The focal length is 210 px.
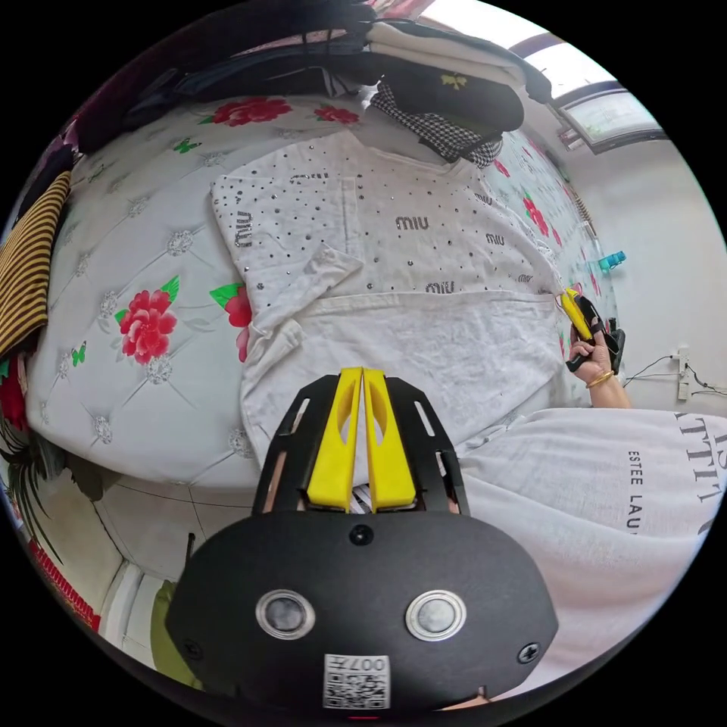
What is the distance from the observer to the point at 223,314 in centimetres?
17.9

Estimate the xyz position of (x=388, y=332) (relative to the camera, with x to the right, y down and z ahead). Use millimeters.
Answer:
(26, -41, 232)

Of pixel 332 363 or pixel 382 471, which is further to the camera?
pixel 332 363

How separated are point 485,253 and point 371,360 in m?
0.270

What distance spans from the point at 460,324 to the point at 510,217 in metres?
0.349

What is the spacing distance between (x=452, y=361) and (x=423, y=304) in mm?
81

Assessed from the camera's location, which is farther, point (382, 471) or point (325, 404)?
point (325, 404)

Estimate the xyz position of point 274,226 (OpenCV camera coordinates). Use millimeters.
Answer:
(-99, -158, 191)

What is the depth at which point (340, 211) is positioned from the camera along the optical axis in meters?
0.213

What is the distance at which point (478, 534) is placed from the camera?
4.4 cm

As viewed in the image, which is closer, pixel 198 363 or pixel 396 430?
pixel 396 430

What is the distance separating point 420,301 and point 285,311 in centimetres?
15.8

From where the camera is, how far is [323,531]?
46 mm

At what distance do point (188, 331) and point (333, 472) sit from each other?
20.4 centimetres

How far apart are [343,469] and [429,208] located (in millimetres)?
346

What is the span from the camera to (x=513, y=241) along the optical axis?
32.4cm

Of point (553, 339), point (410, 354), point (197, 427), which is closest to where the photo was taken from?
point (197, 427)

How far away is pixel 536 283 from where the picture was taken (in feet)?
1.141

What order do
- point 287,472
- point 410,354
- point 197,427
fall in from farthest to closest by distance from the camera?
point 410,354 → point 197,427 → point 287,472

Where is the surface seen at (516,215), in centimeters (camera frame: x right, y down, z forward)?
(36.3, -37.0, 35.2)

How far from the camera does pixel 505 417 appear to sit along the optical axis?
0.275 meters

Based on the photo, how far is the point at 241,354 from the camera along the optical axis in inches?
7.28

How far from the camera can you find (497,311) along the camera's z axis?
29.0cm
